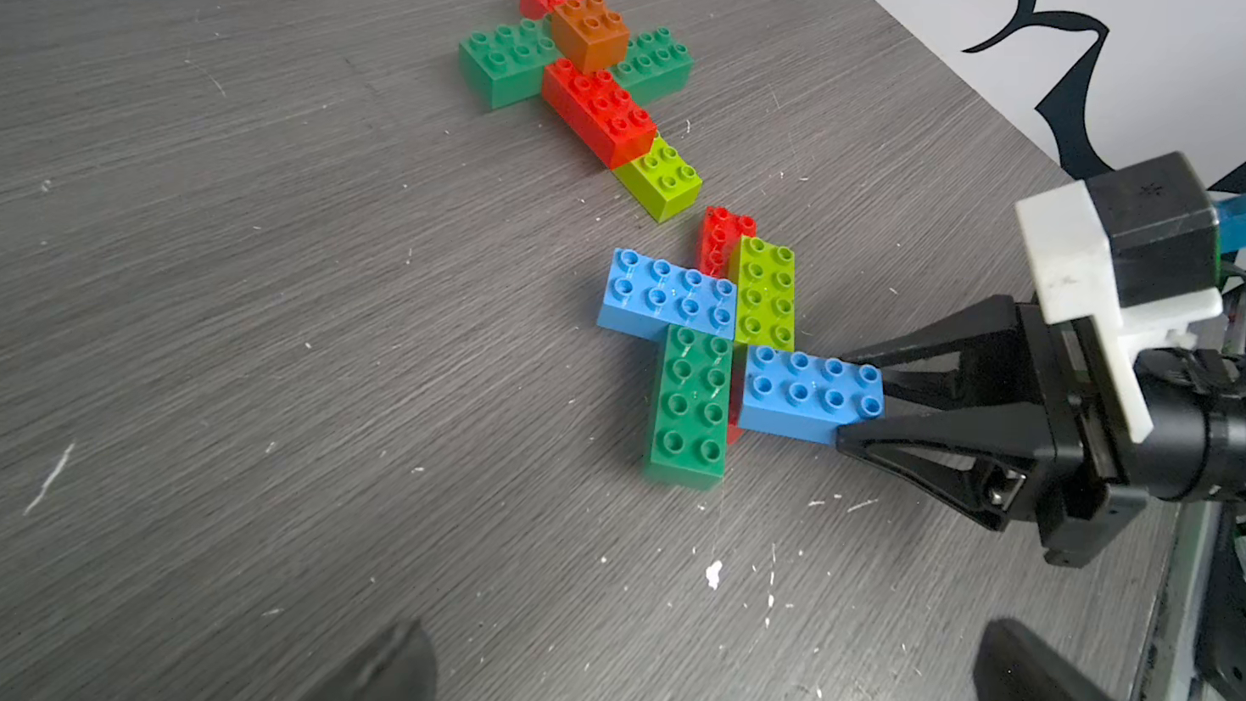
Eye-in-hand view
Prompt: Of the small orange lego brick located at column 586, row 26 and the blue oblong studded plastic brick located at column 659, row 295, which has the smaller depth?
Response: the blue oblong studded plastic brick

Prompt: Need to know how long the blue oblong studded plastic brick located at column 659, row 295 is before moving on.
Response: 6.3 cm

Prompt: The blue oblong studded plastic brick located at column 659, row 295 width?
Response: 3.5 cm

